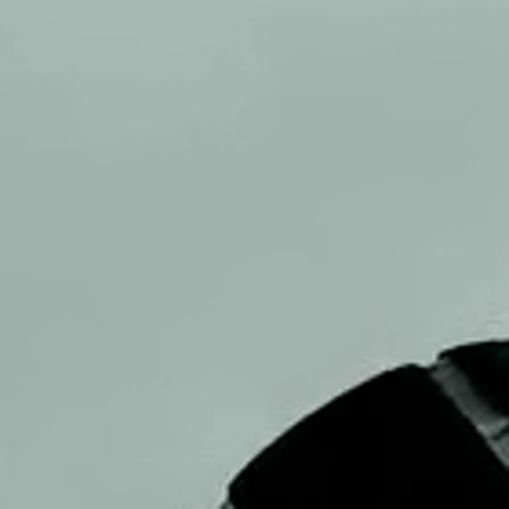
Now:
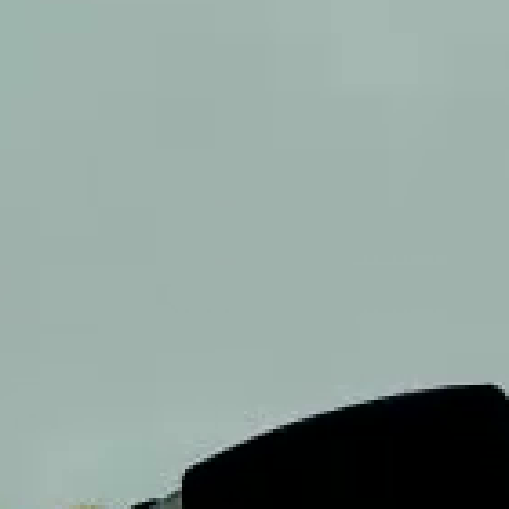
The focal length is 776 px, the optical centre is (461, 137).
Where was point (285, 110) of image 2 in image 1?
[155, 173]
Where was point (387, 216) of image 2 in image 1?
[273, 240]
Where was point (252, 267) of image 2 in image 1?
[179, 318]
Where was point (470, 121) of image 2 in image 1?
[315, 136]
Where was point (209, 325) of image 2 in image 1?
[163, 378]
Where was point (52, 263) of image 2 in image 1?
[12, 369]
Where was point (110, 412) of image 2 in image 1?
[113, 477]
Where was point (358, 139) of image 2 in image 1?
[225, 180]
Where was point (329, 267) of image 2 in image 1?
[241, 298]
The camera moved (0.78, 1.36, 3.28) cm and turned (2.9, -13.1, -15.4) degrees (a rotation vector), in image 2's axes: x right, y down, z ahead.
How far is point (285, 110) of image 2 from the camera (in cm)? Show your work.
Same point in image 1: (155, 173)
Lens distortion: too large to triangulate
Depth by eye: about 23.9 cm
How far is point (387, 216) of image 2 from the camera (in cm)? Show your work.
Same point in image 1: (273, 240)
Lens distortion: too large to triangulate
Depth by eye: about 21.2 cm
